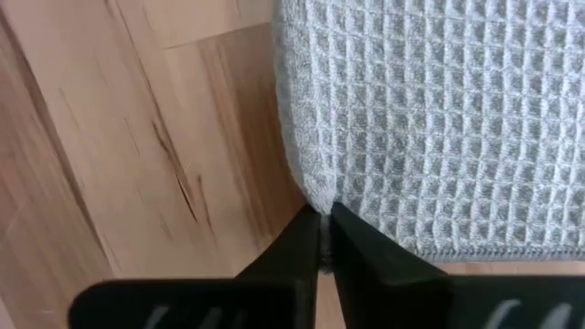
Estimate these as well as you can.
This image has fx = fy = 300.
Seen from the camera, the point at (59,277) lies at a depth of 0.112 metres.
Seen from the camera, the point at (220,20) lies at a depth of 0.097 metres.
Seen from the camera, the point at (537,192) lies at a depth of 0.108 metres.
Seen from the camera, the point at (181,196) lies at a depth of 0.108 metres.
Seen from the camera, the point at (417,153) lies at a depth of 0.104 metres.
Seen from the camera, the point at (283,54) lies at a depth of 0.096 metres.
